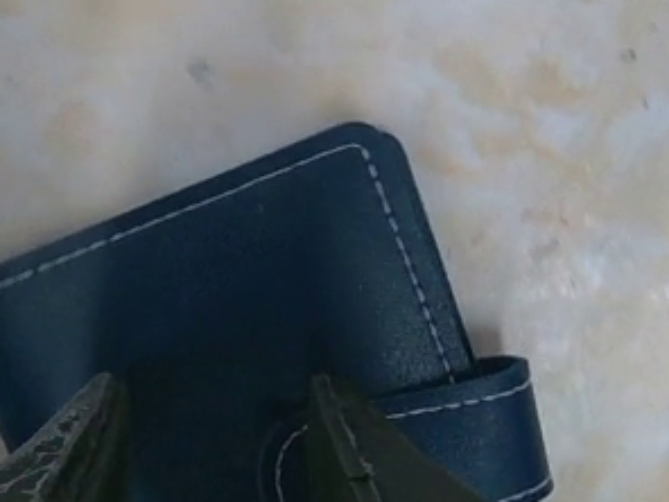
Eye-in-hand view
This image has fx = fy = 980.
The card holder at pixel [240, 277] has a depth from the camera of 152 millimeters.
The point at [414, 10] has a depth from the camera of 159 millimeters.
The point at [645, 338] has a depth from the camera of 168 millimeters.
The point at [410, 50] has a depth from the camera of 160 millimeters.
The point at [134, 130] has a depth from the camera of 160 millimeters.
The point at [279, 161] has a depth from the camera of 155 millimeters.
